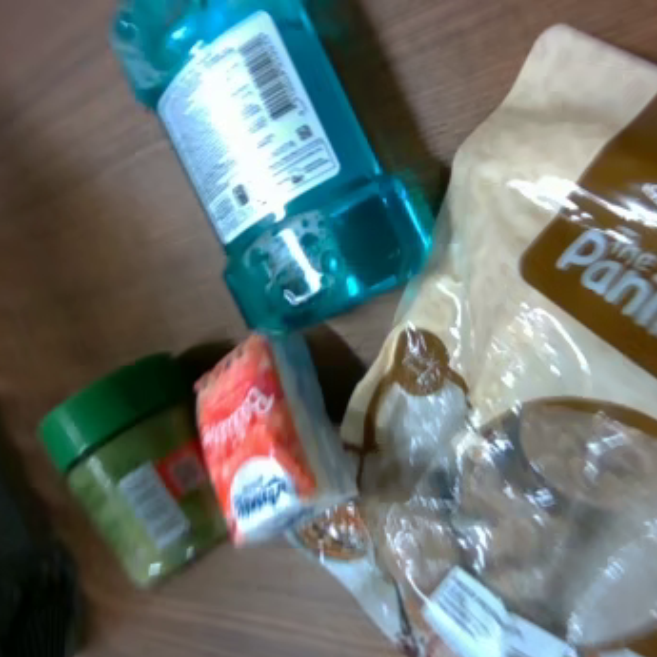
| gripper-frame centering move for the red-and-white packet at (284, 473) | left 0.032 metres and down 0.064 metres |
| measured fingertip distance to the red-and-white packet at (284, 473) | 0.132 metres |
